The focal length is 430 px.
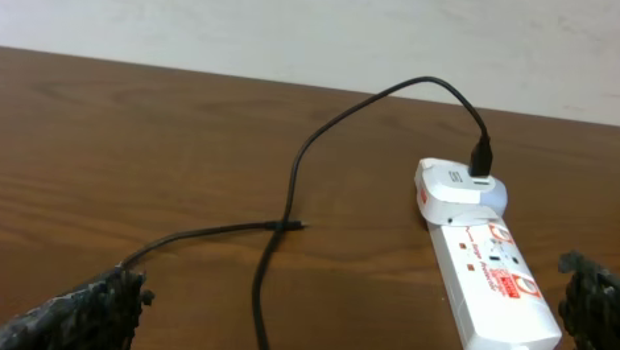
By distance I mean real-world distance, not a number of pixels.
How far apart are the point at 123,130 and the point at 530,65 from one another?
0.51m

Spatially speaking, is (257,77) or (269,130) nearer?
(269,130)

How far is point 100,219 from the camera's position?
34.8 cm

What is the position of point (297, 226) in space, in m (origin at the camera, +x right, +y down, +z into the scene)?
(-0.009, 0.042, 0.355)

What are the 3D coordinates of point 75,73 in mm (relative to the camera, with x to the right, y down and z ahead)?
(-296, -130, 557)

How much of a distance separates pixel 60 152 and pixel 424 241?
342 mm

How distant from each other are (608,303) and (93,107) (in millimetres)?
516

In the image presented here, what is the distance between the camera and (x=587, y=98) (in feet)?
1.86

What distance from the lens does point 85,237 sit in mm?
331

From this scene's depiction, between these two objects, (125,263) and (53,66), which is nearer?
(125,263)

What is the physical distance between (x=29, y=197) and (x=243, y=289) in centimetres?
19.9

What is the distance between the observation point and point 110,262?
1.030 ft

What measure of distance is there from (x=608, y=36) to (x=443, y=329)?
0.47m

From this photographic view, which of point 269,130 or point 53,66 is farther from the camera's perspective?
point 53,66

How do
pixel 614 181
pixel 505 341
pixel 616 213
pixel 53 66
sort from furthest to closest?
pixel 53 66, pixel 614 181, pixel 616 213, pixel 505 341

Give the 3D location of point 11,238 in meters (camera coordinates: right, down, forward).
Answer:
(-0.213, 0.045, 0.325)

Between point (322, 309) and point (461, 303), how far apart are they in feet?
0.30

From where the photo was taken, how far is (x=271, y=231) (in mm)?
351

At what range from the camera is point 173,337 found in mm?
269

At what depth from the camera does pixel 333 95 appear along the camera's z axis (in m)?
0.58

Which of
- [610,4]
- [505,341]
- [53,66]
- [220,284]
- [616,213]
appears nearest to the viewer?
[505,341]

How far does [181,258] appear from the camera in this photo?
32.2 cm

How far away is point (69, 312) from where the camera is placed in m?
0.08
